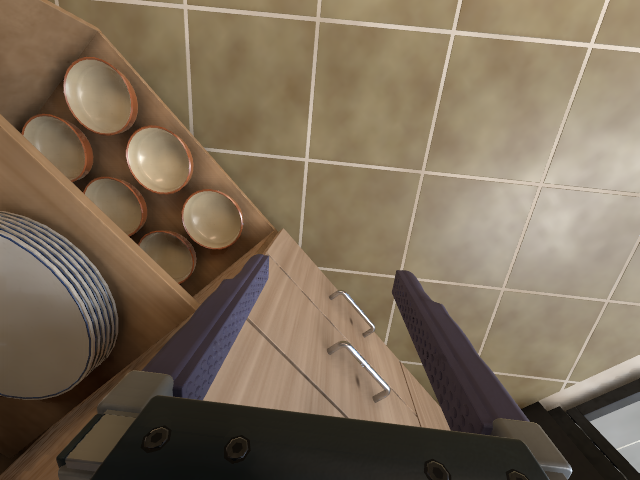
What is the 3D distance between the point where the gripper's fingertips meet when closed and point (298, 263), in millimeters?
452

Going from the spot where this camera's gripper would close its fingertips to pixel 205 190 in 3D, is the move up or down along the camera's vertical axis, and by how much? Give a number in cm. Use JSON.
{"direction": "up", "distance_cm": 13.8}

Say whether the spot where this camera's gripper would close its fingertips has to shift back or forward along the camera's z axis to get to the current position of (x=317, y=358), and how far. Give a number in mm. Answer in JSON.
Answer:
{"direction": "forward", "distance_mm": 254}

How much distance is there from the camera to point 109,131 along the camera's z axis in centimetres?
59.3

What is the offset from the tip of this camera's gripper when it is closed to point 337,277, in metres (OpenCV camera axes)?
(0.050, 0.100, 0.671)

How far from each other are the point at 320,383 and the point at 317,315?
150 millimetres

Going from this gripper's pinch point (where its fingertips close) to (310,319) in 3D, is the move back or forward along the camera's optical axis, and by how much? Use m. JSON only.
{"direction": "forward", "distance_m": 0.319}

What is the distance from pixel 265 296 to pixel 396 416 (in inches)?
15.16

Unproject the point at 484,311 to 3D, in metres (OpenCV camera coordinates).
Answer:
(0.544, 0.236, 0.848)

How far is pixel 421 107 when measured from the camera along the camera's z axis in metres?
0.674

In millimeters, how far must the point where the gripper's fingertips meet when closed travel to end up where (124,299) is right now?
314

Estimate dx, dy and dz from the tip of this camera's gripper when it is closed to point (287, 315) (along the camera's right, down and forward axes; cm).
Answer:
(-6.1, 10.4, 26.1)

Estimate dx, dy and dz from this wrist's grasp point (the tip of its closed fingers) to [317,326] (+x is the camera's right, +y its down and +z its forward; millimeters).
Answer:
(-12, 143, 324)

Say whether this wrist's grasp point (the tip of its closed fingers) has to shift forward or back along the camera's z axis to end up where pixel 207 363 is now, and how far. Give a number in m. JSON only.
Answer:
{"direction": "back", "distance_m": 0.082}

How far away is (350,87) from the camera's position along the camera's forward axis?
0.669m

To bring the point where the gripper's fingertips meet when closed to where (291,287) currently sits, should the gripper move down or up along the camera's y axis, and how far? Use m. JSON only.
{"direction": "down", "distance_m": 0.071}

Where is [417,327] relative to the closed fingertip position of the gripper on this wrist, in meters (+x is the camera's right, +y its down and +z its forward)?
(0.038, 0.018, -0.047)

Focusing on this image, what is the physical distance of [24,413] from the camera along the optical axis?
40.9cm

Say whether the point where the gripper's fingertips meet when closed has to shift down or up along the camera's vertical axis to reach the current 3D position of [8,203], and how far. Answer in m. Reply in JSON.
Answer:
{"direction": "up", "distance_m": 0.065}
